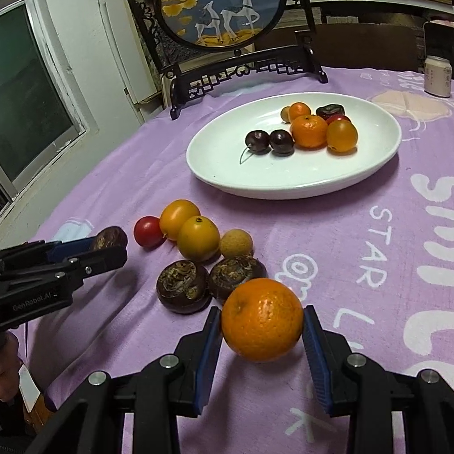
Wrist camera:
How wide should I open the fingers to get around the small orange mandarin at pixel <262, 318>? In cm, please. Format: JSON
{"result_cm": 3.7}
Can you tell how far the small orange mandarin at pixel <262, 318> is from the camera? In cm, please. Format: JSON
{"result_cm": 10.2}
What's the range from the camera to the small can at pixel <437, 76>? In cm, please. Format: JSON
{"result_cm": 33.6}
